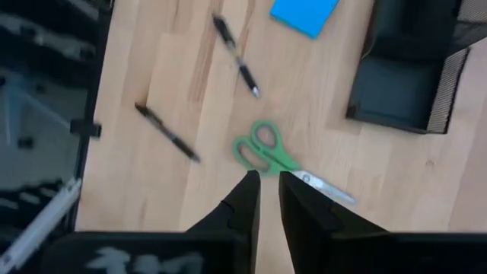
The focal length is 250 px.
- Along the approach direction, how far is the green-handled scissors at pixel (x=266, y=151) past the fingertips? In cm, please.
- 23.9 cm
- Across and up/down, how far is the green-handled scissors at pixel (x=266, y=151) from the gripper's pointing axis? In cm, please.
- right by 2.1 cm and down by 8.9 cm
